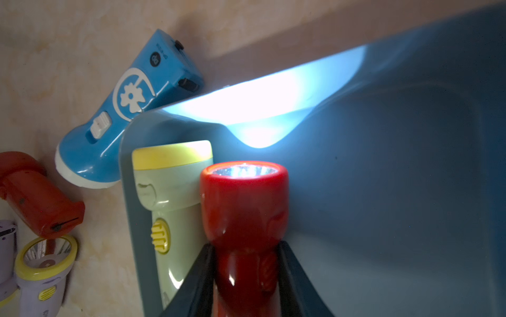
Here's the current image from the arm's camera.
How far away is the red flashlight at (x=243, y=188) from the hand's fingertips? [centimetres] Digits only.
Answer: 4.1
